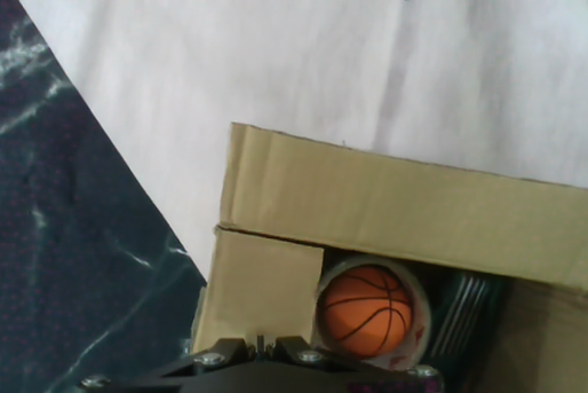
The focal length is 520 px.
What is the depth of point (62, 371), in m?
0.393
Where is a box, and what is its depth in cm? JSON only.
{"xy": [318, 195], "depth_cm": 24.2}
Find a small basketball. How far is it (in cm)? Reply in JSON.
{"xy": [364, 299], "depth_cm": 34.3}
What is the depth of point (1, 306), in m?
0.391
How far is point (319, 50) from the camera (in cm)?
40.1
